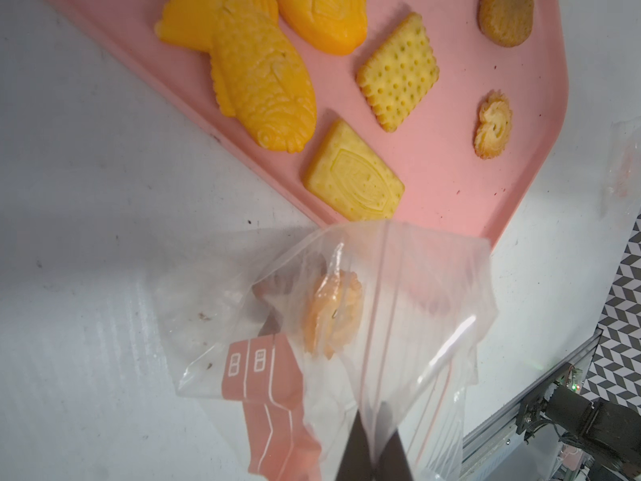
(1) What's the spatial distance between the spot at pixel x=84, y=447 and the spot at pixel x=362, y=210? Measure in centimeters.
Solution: Approx. 16.0 cm.
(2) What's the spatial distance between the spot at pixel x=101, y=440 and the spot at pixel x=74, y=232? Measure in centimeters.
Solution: Approx. 8.7 cm.
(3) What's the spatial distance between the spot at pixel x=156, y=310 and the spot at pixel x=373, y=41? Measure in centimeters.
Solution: Approx. 15.6 cm.
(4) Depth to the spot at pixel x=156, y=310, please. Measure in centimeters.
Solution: Approx. 12.5 cm.
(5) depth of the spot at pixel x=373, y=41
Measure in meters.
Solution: Approx. 0.137 m.
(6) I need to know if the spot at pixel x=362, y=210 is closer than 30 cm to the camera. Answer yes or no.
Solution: Yes.
